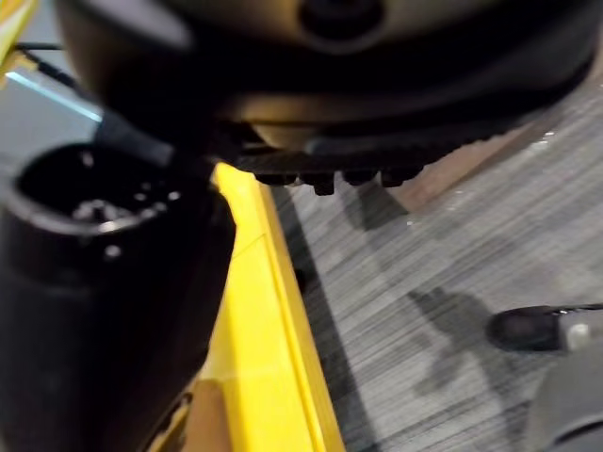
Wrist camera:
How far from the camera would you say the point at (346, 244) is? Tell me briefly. Its depth is about 81.9 cm.
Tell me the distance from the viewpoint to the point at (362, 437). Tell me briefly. I'd estimate 66.3 cm.
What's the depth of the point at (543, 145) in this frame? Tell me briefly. The point at (543, 145) sits about 59.7 cm away.
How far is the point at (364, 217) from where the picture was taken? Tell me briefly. Close to 80.8 cm.
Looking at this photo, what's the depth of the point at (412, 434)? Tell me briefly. Around 60.3 cm.
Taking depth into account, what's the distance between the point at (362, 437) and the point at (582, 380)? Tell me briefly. Roughly 63.2 cm in a straight line.
